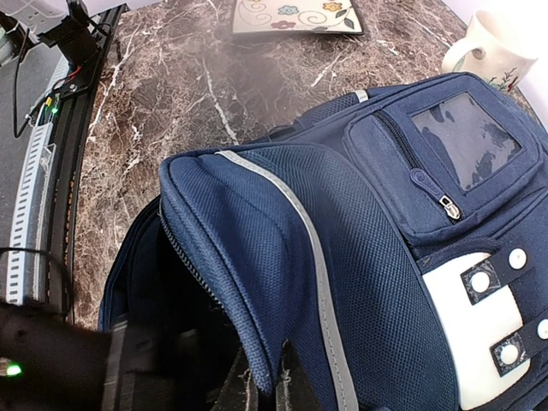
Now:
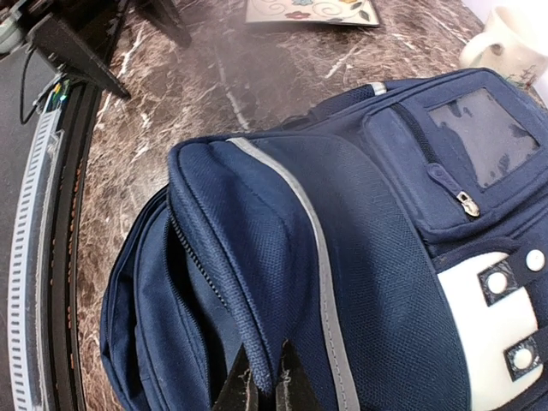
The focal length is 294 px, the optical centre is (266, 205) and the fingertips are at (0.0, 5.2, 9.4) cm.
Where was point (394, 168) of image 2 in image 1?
[377, 174]
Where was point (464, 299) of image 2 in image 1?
[449, 298]
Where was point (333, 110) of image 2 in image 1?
[318, 119]
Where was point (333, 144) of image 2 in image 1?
[318, 152]
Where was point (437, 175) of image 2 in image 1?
[419, 180]
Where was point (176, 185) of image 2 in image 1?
[169, 194]
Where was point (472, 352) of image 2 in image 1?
[459, 349]
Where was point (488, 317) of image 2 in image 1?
[473, 315]
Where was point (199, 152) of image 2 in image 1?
[188, 164]
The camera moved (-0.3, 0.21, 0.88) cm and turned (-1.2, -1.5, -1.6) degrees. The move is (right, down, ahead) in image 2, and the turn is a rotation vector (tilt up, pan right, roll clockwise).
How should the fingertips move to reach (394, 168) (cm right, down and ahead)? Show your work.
Match in image 1: (377, 174)
Lens distortion: small
With the camera's turn undone = (377, 174) rotated by (1.2, 1.5, 1.6) degrees = (387, 171)
Parallax in x = 387 - 394 = -7 px, too small to triangulate
Depth by eye ~ 19.4 cm
Right of the camera ~ 9.1 cm
Down from the camera ~ -2.7 cm
From the fingertips = (right, down, depth) - fingertips = (9.1, -2.7, 19.4) - (0.0, 5.2, 9.4) = (9.1, -7.9, 10.0) cm
Between the fingers? no
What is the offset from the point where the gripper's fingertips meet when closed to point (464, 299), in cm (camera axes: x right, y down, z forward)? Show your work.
Match in image 1: (449, 298)
Lens distortion: too large to triangulate
Depth by eye ~ 15.3 cm
Right of the camera ~ 12.8 cm
Down from the camera ~ 6.0 cm
From the fingertips = (right, down, depth) - fingertips = (12.8, 6.0, 15.3) - (0.0, 5.2, 9.4) = (12.8, 0.8, 5.9) cm
Between the fingers? no
